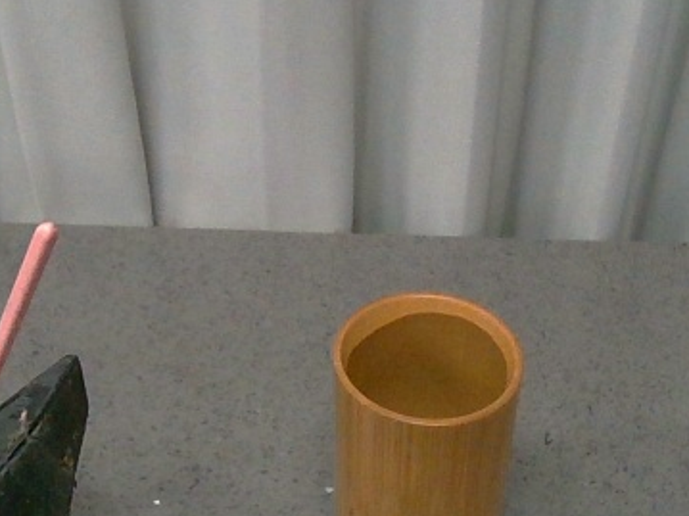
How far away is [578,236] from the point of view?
0.66 meters

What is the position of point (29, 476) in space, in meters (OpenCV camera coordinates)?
(-0.034, 0.024, 0.084)

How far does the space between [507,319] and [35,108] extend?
0.39 m

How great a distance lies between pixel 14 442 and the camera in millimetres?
81

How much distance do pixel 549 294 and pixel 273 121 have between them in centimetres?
24.7

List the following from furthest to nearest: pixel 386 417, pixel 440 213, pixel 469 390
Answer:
1. pixel 440 213
2. pixel 469 390
3. pixel 386 417

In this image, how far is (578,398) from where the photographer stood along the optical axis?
1.622 feet

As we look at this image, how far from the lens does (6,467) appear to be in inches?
3.10

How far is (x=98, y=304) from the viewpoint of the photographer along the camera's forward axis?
56.2cm

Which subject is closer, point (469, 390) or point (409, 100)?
point (469, 390)

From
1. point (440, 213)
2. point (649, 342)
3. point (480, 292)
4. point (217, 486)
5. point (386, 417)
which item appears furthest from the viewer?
point (440, 213)

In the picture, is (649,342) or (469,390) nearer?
(469,390)

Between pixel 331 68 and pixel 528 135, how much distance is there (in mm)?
188

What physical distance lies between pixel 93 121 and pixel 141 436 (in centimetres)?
25.8

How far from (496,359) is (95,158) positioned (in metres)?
0.39

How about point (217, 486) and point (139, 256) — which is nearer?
point (217, 486)

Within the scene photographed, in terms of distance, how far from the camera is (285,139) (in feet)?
1.94

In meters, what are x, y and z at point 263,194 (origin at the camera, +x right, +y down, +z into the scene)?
(-0.066, -0.053, 0.625)

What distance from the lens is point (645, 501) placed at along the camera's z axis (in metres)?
0.43

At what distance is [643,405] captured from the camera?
490 mm

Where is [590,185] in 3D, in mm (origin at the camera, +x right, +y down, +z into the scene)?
(201, -60, 630)

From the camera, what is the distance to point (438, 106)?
1.950ft

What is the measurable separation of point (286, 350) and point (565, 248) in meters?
0.26
